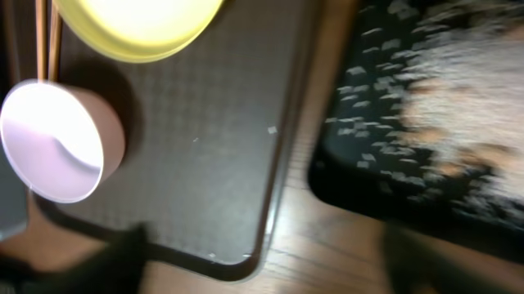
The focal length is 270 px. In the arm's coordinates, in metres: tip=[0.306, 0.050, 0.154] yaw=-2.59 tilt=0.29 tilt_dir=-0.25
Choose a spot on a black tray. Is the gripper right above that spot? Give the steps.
Black tray: at (361, 189)
Spot straight below the gripper: (295, 145)
Error right in the image ≈ 0.062 m
Error up in the image ≈ -0.038 m
Image right, in the arm's axes = (cos(yaw), sin(yaw)) = (cos(-2.59), sin(-2.59)) = (-0.852, -0.524)
Image up, in the arm's axes = (-sin(yaw), cos(yaw)) = (0.524, -0.852)
Move = error right * image right + error up * image up = 0.062 * (-0.852, -0.524) + (-0.038) * (0.524, -0.852) = (-0.073, 0.000) m
Goal = tip + move = (0.306, 0.050) + (-0.073, 0.000) = (0.233, 0.050) m
Length of the move = sqrt((-0.073)^2 + 0.000^2) = 0.073 m
Lined up (within 0.02 m)? 0.073 >= 0.02, so no
